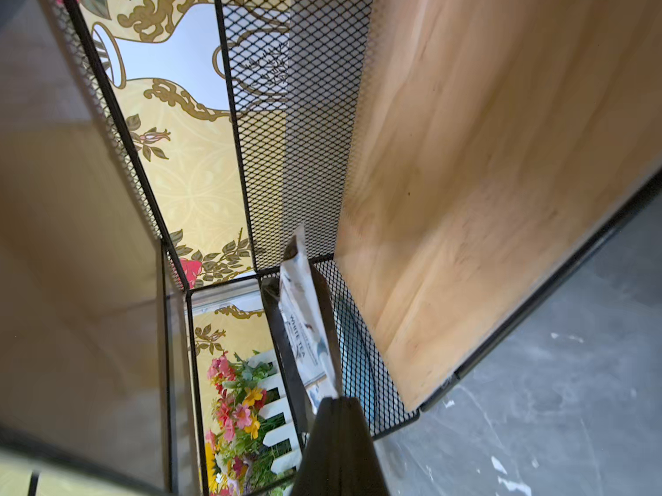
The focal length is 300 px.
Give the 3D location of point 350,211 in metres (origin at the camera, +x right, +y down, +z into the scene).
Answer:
(0.017, -0.030, 0.257)

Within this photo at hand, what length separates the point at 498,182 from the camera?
0.118 meters

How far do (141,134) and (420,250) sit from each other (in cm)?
42.2

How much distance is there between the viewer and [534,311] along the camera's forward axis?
0.419 feet

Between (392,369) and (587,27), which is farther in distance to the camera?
(392,369)

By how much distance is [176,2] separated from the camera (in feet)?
1.044

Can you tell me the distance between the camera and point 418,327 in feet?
0.631

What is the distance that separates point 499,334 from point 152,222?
0.217 meters

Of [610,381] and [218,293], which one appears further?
[218,293]

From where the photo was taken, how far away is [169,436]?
5.96 inches

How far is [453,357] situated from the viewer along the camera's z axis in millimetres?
166

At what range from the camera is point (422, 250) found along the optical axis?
17.2 centimetres

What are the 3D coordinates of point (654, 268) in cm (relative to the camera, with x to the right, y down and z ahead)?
(9.7, 0.6, 8.8)

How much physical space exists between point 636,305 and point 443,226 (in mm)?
75

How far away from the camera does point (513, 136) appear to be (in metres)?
0.109

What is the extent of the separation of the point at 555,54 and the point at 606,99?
0.068 ft

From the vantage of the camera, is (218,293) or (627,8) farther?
(218,293)

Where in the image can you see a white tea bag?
[304,325]
